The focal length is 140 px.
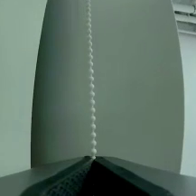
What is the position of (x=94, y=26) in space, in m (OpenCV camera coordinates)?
(-0.004, -0.080, 0.143)

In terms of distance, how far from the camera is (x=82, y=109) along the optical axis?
0.134 m

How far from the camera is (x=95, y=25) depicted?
0.143 meters

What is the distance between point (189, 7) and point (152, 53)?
1.828 meters

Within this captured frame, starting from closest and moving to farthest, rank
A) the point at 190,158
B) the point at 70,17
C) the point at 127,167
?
the point at 127,167, the point at 70,17, the point at 190,158

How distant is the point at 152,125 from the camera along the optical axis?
0.131 metres

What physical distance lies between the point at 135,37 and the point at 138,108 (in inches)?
3.02

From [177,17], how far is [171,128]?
6.281ft

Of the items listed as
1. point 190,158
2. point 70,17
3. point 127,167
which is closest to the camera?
point 127,167

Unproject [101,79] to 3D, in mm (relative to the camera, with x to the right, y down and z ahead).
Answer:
(4, -19, 135)

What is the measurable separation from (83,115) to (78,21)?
0.108m

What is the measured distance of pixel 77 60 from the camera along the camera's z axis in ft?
0.459

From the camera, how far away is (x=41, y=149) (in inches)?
5.26

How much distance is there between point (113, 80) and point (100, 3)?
99mm

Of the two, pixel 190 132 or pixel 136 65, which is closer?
pixel 136 65

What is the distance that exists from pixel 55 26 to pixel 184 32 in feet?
7.522

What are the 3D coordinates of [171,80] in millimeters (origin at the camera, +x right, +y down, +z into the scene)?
(78, -18, 137)

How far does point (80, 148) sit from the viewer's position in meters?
0.130

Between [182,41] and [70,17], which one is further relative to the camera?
[182,41]

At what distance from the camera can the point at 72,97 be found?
141 mm

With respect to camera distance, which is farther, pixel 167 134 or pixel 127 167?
pixel 167 134

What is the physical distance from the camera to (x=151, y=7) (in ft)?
0.478

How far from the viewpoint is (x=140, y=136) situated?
5.11 inches
